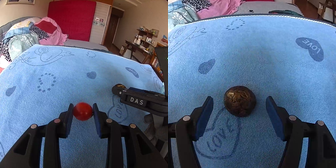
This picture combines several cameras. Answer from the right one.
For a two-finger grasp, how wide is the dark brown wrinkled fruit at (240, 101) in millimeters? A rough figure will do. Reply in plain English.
For the dark brown wrinkled fruit at (240, 101), the width is 41 millimetres.
